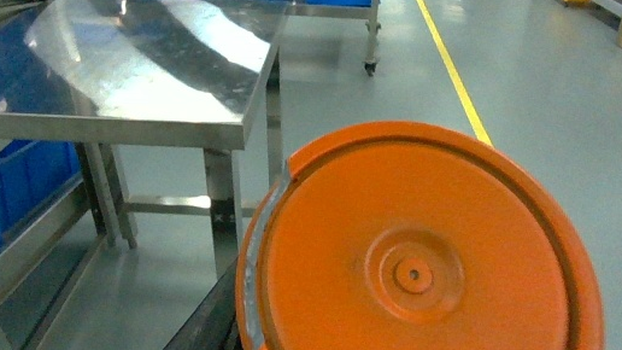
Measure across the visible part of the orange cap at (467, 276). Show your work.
Actual size: about 4.8 cm
Edge pixels: (238, 276), (593, 276)
Apparent size = 593 - 238 = 355 px
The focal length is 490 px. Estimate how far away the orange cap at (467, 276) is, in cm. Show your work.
Depth = focal length * actual size / apparent size = 490 * 4.8 / 355 = 6.6 cm
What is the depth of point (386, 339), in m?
0.065
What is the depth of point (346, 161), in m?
0.069
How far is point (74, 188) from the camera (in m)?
1.360
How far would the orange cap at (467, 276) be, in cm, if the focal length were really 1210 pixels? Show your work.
Depth = focal length * actual size / apparent size = 1210 * 4.8 / 355 = 16.4 cm
